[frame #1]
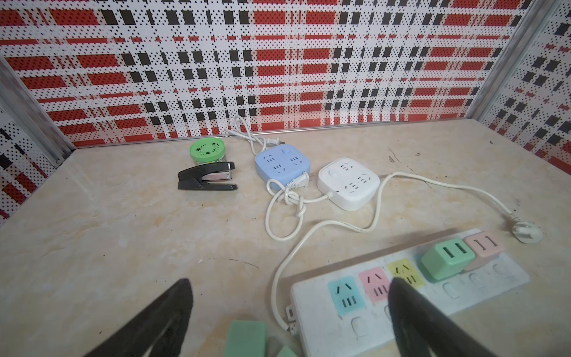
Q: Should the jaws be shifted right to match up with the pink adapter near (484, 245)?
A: yes
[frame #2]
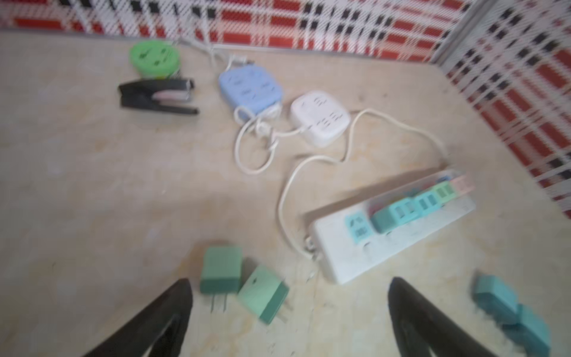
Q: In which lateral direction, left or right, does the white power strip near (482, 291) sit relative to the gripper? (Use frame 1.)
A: right
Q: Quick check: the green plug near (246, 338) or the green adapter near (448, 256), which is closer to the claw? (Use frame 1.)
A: the green plug
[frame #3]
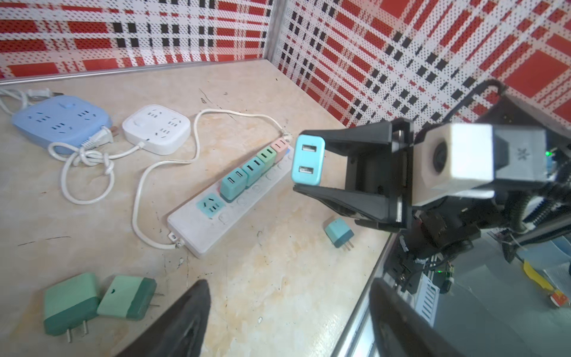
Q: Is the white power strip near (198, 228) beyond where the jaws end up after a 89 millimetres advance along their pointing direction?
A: yes
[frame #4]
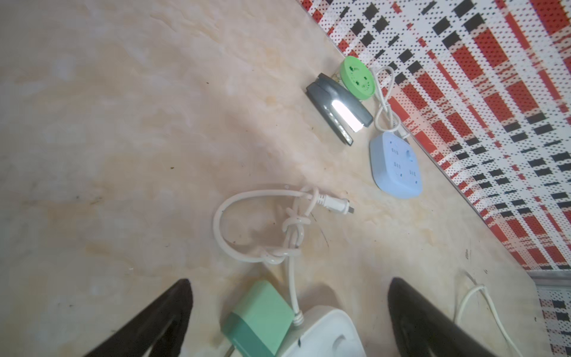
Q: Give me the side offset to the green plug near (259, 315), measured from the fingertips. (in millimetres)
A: 23 millimetres to the left
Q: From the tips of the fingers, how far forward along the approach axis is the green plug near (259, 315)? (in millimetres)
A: 35 millimetres
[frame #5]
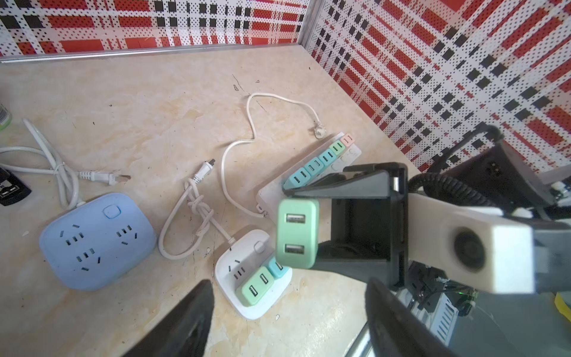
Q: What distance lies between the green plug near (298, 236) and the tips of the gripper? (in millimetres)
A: 35 millimetres
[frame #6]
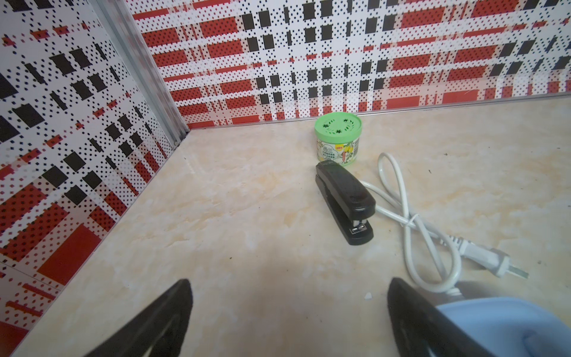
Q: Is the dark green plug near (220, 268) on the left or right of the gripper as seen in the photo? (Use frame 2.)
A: left
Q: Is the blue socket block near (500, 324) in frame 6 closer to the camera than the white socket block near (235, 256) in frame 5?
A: yes
